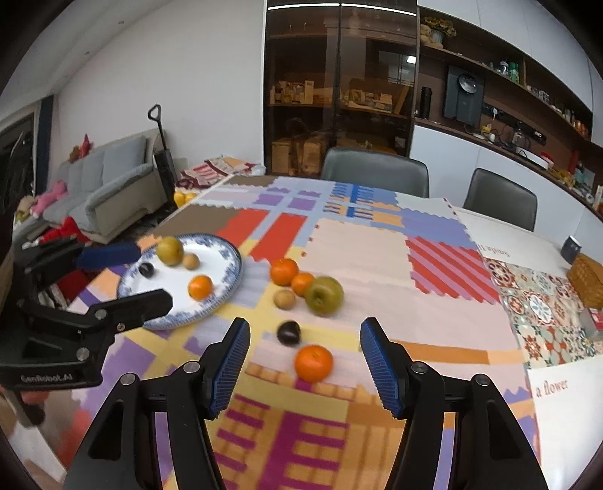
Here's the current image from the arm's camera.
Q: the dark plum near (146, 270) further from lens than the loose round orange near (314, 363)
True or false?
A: True.
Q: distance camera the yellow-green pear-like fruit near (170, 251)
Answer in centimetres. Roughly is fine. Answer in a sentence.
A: The depth of the yellow-green pear-like fruit near (170, 251) is 33 centimetres.
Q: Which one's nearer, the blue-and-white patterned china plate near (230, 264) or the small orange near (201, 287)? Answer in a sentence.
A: Comparing the blue-and-white patterned china plate near (230, 264) with the small orange near (201, 287), the nearer to the camera is the small orange.
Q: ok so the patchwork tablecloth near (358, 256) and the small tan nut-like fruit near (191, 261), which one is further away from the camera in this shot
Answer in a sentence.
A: Given the patchwork tablecloth near (358, 256) and the small tan nut-like fruit near (191, 261), the farther one from the lens is the patchwork tablecloth.
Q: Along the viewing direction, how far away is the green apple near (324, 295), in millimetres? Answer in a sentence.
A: The green apple near (324, 295) appears at a camera distance of 271 millimetres.
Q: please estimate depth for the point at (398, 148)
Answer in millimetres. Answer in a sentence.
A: From where the picture was taken, the point at (398, 148) is about 1184 millimetres away.
